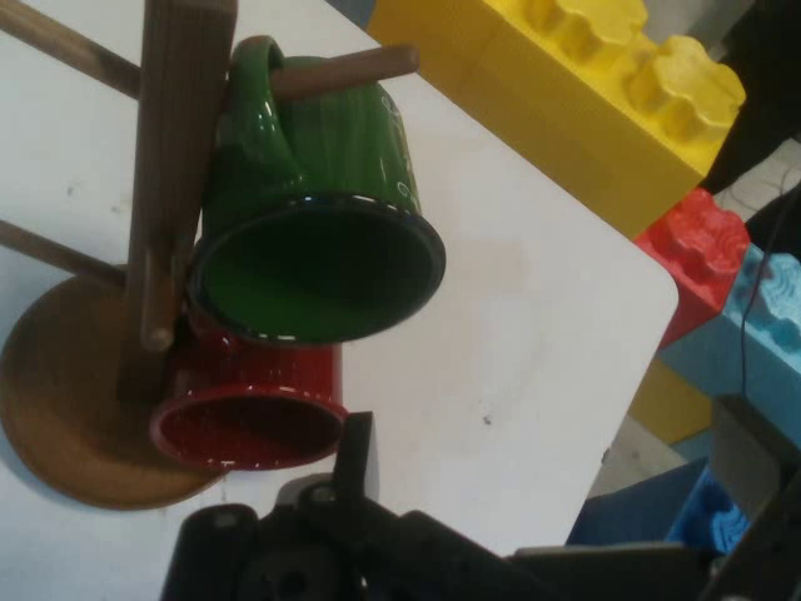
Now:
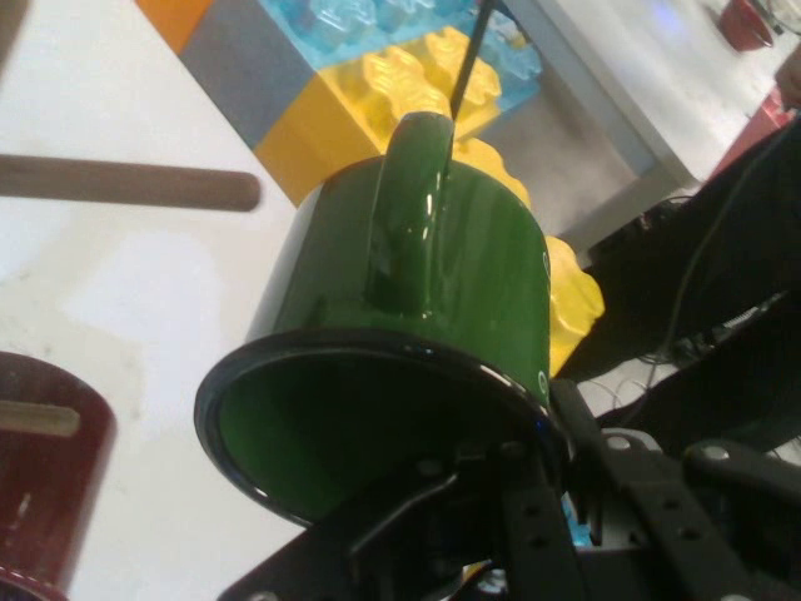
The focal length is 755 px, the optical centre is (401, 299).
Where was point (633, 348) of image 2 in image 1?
[786, 129]
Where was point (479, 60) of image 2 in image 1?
out of view
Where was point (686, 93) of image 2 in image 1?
out of view
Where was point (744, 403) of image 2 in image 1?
out of view
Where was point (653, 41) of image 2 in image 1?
out of view
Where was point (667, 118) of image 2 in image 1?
out of view
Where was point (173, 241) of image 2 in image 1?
hidden
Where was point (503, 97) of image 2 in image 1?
out of view
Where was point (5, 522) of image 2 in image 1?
[285, 359]
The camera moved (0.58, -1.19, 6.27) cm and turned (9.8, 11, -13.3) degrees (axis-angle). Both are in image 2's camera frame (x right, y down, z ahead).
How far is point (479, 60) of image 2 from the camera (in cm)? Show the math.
Same point in image 1: out of view, so can't triangulate
Depth ≈ 103.3 cm
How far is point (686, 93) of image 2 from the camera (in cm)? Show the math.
Same point in image 1: out of view, so can't triangulate
Depth ≈ 138.1 cm
